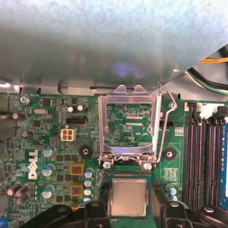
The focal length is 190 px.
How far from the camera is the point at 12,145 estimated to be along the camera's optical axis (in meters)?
0.168

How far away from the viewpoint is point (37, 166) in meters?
0.168

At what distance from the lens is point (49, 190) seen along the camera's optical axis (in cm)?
16.0

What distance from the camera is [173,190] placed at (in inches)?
6.27

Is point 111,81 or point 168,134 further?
point 168,134

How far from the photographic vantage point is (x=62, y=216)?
95 millimetres

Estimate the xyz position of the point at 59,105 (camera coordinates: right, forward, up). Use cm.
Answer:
(-4.8, 16.7, 0.8)

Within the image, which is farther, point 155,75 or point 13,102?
point 13,102

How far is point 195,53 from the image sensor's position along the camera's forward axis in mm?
72

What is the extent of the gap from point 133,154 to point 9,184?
113 millimetres

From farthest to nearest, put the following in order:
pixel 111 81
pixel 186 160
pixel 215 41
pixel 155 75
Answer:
pixel 186 160
pixel 111 81
pixel 155 75
pixel 215 41

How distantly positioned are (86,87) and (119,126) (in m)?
0.047

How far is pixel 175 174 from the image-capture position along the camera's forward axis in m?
0.167

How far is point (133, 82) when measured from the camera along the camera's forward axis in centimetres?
14.2

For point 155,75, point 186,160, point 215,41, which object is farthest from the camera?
point 186,160

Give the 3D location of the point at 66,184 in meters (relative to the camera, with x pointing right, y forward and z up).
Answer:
(-0.042, 0.167, -0.063)

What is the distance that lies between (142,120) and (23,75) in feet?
0.330

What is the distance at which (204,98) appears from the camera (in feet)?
0.584

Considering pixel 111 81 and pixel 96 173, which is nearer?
pixel 111 81

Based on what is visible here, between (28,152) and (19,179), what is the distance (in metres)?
0.025

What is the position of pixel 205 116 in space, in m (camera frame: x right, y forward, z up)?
(0.076, 0.153, -0.003)

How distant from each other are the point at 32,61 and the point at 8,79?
0.070m

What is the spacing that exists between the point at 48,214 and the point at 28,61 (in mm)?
79
